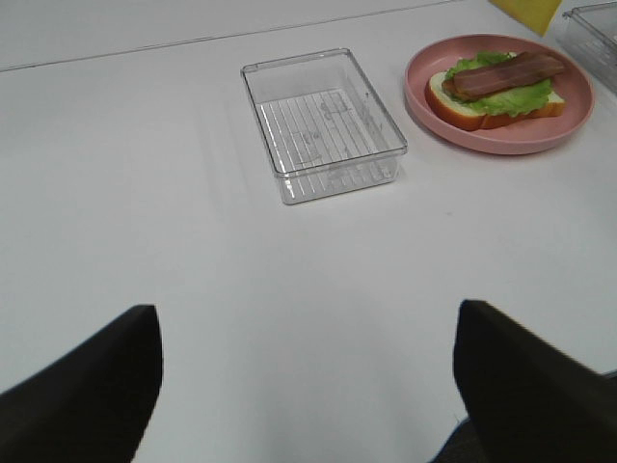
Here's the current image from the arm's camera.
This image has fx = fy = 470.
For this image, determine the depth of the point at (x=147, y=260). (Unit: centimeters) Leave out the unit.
43.4

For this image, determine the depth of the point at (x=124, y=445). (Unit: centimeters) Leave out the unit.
9.9

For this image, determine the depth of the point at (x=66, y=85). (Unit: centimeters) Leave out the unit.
61.6

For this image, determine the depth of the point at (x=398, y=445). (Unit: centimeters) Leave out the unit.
32.9

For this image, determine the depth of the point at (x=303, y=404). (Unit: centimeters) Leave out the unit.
34.8

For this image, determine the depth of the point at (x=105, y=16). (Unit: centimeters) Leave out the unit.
73.0

